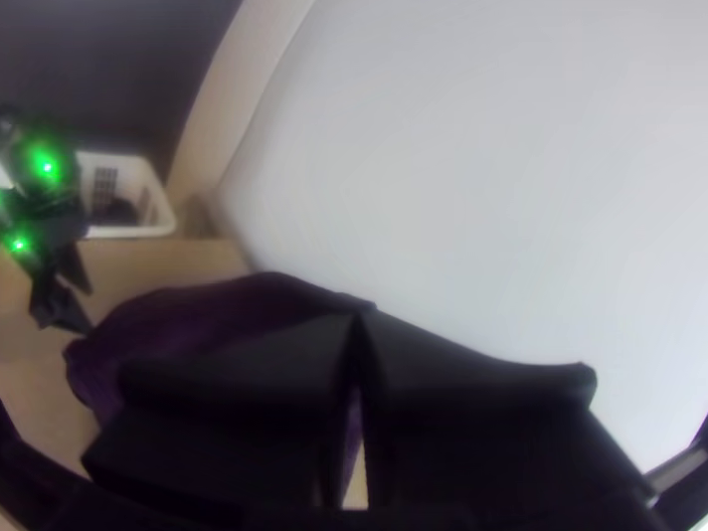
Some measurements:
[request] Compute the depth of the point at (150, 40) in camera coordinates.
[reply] 1.011 m
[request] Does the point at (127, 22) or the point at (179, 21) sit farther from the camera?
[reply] the point at (179, 21)
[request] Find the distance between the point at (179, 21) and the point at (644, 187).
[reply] 1.643 m
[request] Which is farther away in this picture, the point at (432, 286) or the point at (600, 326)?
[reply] the point at (432, 286)
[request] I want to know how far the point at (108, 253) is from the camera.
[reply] 0.585 m
